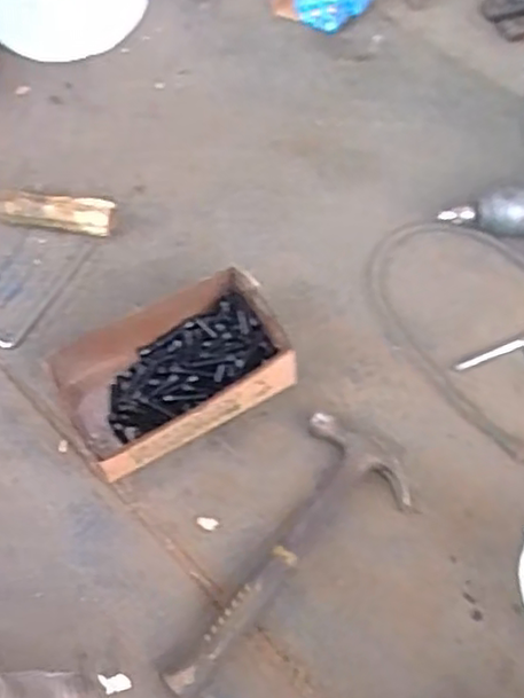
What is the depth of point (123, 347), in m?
0.778
